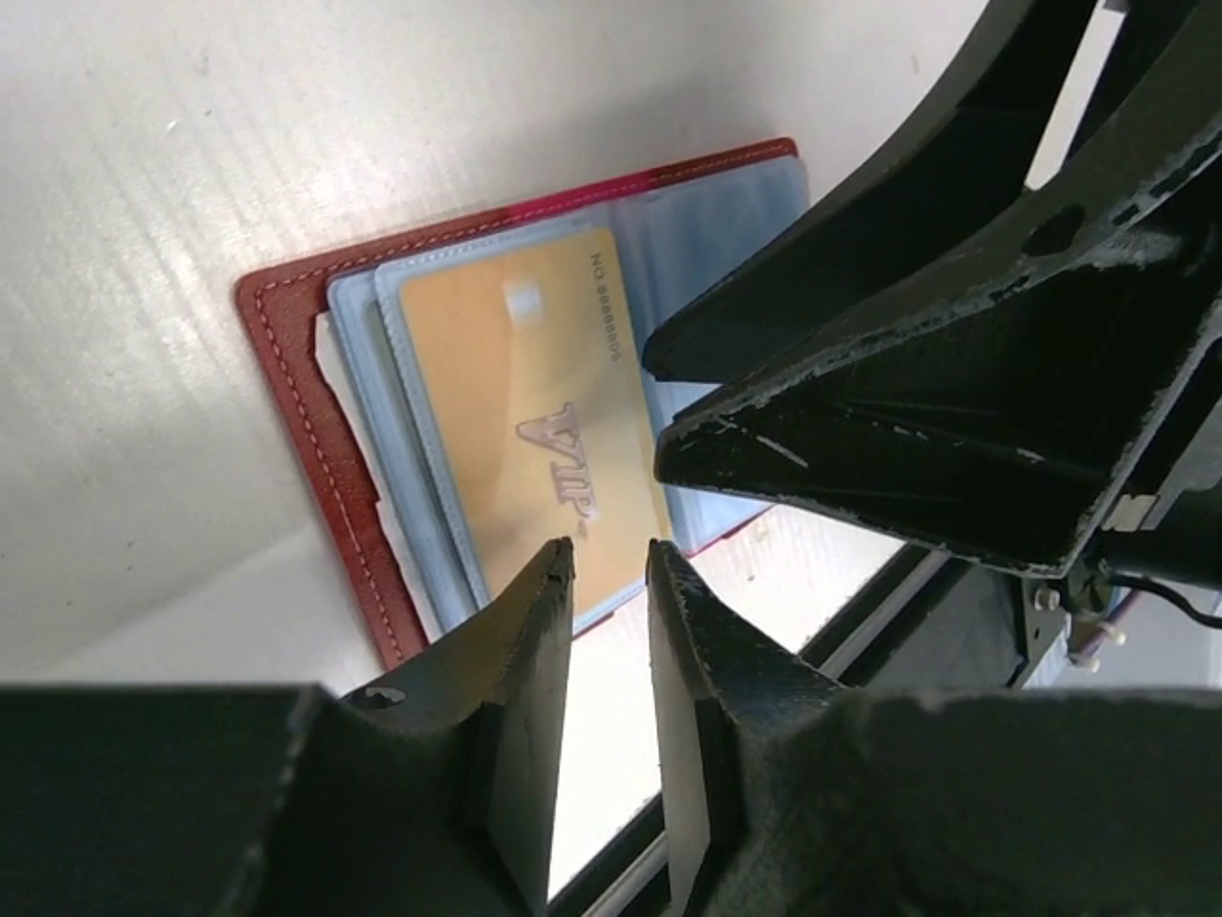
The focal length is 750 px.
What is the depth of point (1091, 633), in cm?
44.7
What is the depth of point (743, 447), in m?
0.147
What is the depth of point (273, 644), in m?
0.145
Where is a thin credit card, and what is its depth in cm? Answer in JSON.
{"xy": [524, 344], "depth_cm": 16.1}
